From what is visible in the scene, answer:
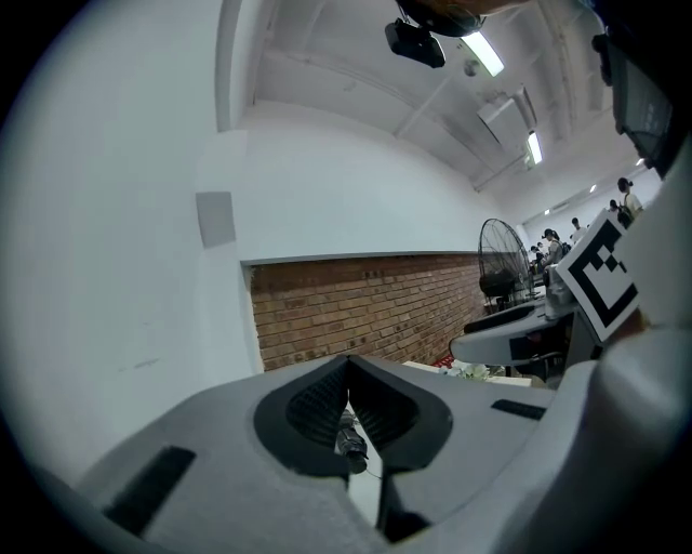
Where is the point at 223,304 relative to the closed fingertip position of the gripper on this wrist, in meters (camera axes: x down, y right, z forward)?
(0.058, -0.504, 0.449)

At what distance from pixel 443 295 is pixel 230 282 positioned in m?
1.65

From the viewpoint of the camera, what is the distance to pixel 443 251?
1.39 metres

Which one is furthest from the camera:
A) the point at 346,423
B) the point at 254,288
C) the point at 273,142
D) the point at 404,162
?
the point at 404,162

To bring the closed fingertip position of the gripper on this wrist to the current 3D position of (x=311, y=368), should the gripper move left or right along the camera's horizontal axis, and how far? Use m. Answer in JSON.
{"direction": "left", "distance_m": 0.028}

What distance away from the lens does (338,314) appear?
0.97 m

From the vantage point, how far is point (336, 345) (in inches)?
35.69

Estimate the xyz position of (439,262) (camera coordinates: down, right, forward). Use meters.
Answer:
(-0.149, 0.954, 1.541)

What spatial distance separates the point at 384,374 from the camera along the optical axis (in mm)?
79

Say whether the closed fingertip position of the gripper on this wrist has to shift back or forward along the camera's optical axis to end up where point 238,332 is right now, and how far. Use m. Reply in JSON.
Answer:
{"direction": "forward", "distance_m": 0.448}

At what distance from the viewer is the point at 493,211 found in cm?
298.0

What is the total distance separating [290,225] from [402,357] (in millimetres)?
1131

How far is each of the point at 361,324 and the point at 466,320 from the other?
1314 millimetres

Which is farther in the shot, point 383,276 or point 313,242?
point 383,276

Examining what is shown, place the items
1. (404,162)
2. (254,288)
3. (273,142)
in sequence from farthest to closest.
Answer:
(404,162)
(273,142)
(254,288)

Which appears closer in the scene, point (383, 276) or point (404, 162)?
point (383, 276)

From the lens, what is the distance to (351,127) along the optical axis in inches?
54.81

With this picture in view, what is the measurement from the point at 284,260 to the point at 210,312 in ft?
1.38

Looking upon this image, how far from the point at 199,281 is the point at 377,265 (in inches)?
41.84

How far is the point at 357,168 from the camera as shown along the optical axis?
1190mm

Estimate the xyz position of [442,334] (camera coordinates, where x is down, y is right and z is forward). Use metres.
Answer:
(0.521, 0.859, 1.291)

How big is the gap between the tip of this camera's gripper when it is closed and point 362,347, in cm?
94.7

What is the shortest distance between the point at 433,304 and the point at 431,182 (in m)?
1.52

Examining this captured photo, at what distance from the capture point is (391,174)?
1376 mm

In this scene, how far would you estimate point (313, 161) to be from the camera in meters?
1.01

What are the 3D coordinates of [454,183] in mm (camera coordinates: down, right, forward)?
(-1533, 1766, 2165)
